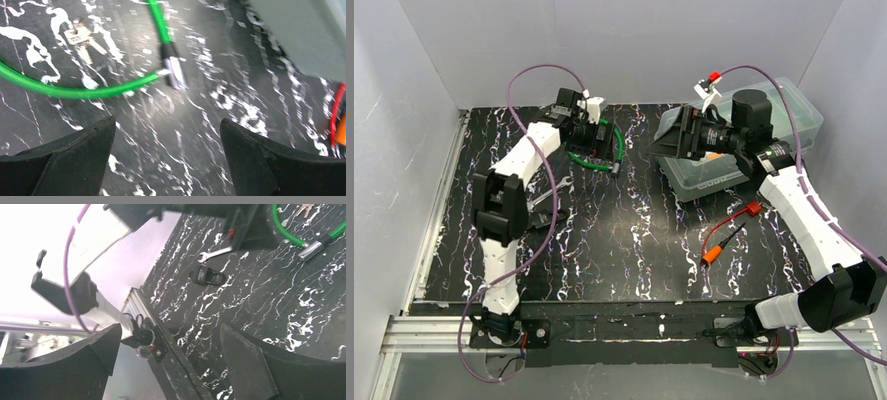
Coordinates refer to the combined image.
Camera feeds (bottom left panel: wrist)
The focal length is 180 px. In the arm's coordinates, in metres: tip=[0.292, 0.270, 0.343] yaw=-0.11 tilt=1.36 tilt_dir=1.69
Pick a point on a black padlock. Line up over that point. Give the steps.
Black padlock: at (206, 276)
Where the gripper would land: (287, 353)
Gap right in the image ≈ -0.159 m
Gap up in the image ≈ 0.236 m
Image right, in the arm's axes = (cos(yaw), sin(yaw)) = (cos(-0.11), sin(-0.11)) = (0.994, -0.110)
Image up, in the arm's axes = (-sin(yaw), cos(yaw)) = (0.110, 0.994)
Move = gap right × image right + gap up × image up = -0.159 × (0.994, -0.110) + 0.236 × (0.110, 0.994) = (-0.132, 0.252) m
Target = tip + move = (0.292, 0.270) + (-0.132, 0.252) = (0.160, 0.522) m
Distance to move = √((-0.132)² + 0.252²) = 0.284 m
Lined up before the move (within 0.02 m)? 0.284 ≥ 0.02, so no
